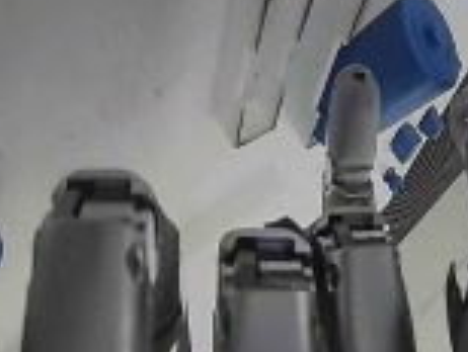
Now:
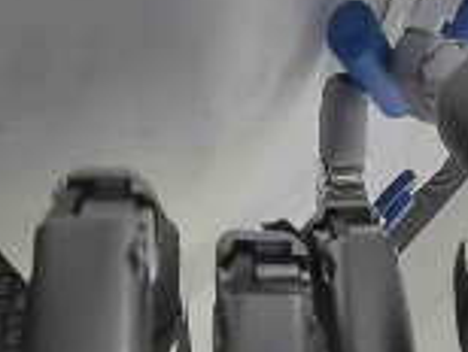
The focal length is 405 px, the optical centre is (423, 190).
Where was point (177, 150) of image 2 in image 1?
[52, 170]
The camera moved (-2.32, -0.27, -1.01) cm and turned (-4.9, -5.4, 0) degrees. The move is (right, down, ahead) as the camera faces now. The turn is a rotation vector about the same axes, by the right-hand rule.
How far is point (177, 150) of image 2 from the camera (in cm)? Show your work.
Match in image 1: (52, 170)
Lens distortion: too large to triangulate
Depth by eye ≈ 9.9 cm
